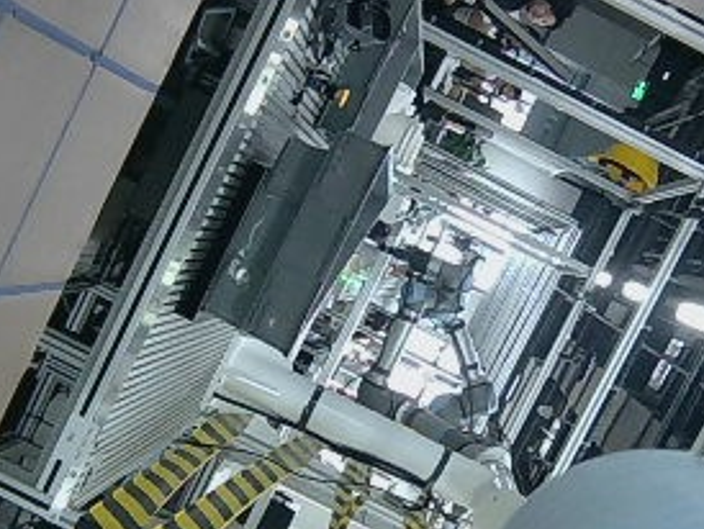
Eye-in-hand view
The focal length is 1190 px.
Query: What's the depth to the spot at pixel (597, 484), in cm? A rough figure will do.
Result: 18 centimeters.
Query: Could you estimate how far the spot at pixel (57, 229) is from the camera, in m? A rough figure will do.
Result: 1.21 meters.
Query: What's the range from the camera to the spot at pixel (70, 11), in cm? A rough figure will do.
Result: 98 centimeters.
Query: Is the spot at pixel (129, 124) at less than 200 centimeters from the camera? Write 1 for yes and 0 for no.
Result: 1
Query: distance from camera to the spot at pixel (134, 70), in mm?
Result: 1210 millimeters.
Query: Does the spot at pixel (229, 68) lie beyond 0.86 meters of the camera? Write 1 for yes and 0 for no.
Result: 1
